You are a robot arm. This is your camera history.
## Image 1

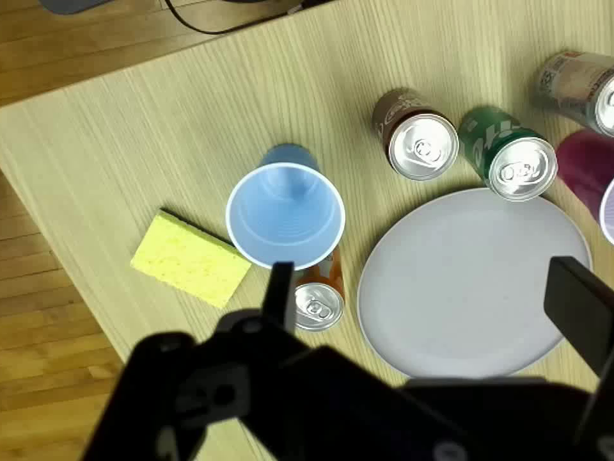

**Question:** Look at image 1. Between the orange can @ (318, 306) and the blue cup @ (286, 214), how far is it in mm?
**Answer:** Looks like 99 mm.

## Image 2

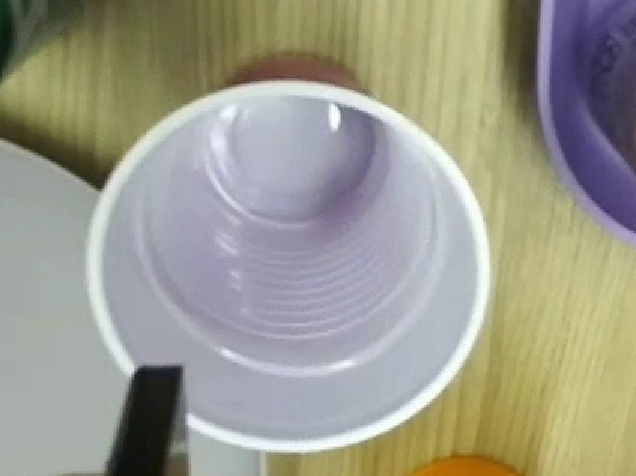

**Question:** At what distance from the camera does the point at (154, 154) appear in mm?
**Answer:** I'd say 253 mm.

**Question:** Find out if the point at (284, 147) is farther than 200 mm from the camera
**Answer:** yes

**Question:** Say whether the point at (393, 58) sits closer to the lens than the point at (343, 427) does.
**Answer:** no

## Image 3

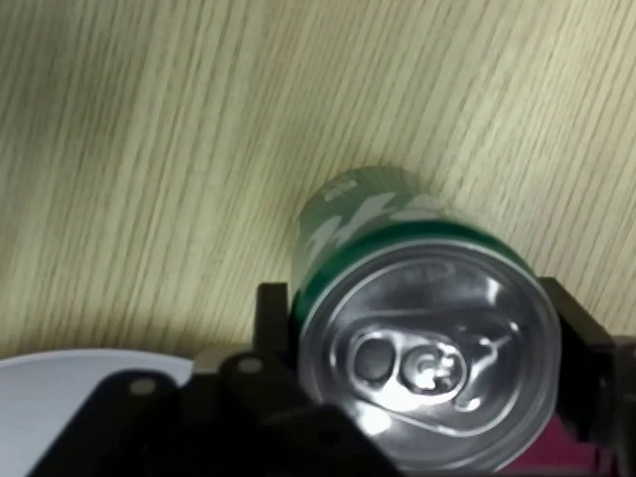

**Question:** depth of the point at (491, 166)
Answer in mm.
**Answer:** Roughly 244 mm from the viewpoint.

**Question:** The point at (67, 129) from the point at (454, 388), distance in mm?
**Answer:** ~162 mm

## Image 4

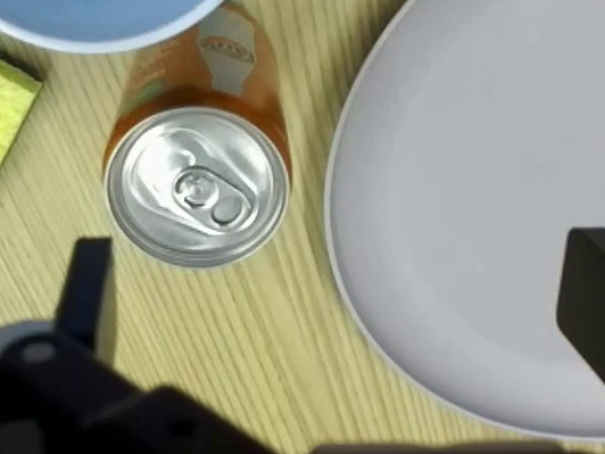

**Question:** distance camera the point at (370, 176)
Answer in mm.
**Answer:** About 352 mm from the camera.

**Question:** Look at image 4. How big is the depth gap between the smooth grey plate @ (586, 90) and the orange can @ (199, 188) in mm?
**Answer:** 109 mm behind.

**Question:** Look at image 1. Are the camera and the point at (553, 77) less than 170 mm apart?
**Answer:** no

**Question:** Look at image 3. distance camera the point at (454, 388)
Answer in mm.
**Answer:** It's roughly 141 mm from the lens.

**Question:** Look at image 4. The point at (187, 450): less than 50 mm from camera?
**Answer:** no

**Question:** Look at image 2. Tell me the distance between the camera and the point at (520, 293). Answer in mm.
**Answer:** The point at (520, 293) sits about 387 mm away.

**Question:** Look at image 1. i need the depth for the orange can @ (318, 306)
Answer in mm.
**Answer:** I'd say 413 mm.

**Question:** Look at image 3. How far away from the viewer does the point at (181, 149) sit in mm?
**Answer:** Estimated at 237 mm.

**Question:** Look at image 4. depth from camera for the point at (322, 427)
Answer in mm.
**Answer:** The depth is 429 mm.

